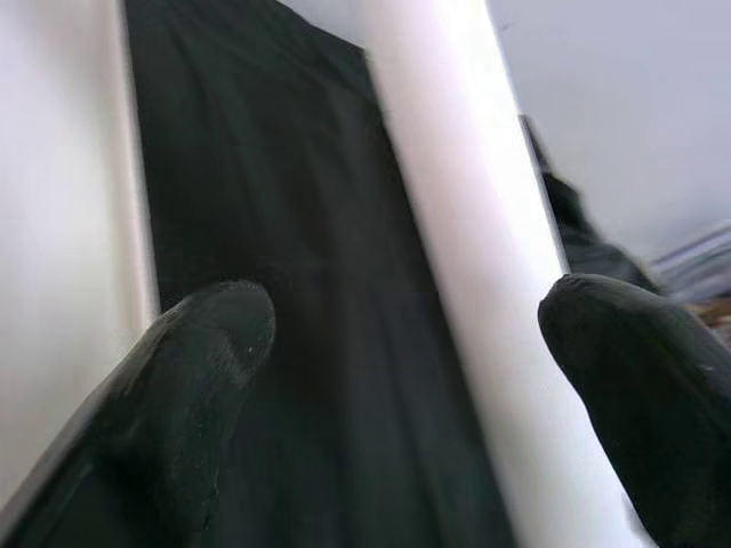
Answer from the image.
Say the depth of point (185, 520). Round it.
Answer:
about 6 cm
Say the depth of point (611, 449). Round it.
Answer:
about 8 cm
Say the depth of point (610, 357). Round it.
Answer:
about 8 cm
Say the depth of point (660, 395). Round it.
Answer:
about 6 cm
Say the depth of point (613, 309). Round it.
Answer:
about 8 cm
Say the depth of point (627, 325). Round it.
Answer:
about 7 cm
